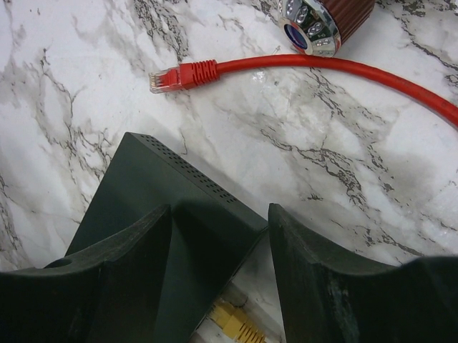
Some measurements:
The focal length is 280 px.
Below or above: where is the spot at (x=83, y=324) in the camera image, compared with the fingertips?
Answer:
In the camera image, the spot at (x=83, y=324) is below the fingertips.
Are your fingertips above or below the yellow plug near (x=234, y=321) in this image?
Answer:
In the image, the fingertips are above the yellow plug near (x=234, y=321).
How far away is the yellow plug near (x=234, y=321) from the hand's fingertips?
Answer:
It's 6 cm.
